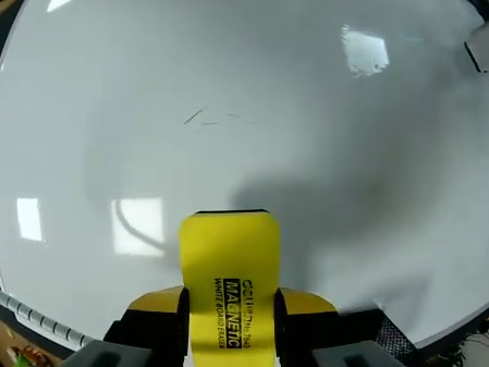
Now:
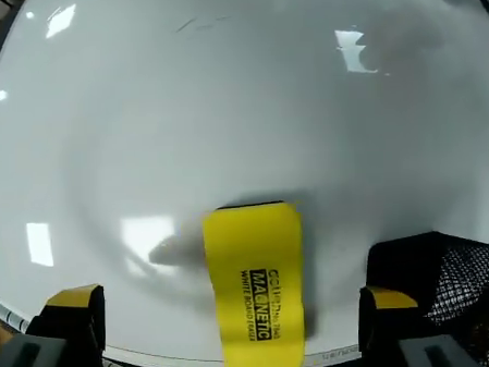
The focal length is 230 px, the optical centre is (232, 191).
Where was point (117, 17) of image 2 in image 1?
[120, 81]
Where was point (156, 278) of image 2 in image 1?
hidden
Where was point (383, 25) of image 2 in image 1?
[389, 125]
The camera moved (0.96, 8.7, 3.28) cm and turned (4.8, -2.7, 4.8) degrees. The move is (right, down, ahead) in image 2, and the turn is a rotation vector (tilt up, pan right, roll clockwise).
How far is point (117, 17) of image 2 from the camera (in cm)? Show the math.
In image 1: (120, 81)
Lens distortion: too large to triangulate
Depth by eye ≈ 14.8 cm
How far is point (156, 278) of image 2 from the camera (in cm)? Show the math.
In image 1: hidden, so can't triangulate
Depth by eye ≈ 14.3 cm
